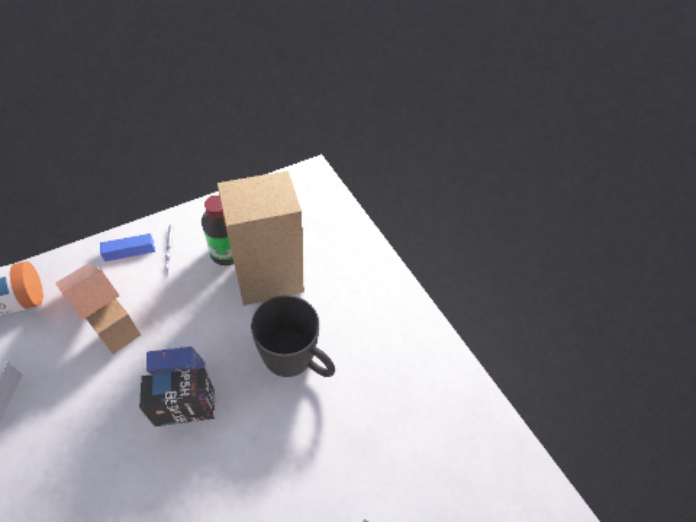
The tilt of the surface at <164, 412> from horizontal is 90°.
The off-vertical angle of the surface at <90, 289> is 42°.
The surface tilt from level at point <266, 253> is 90°.
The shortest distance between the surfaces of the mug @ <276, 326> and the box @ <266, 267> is 1.7 inches.
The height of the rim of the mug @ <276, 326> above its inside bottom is 3.0 inches.
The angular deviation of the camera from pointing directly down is 36°.
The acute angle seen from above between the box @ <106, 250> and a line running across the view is 17°.
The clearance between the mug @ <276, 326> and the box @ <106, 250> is 8.6 inches.
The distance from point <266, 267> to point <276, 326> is 3.2 inches.
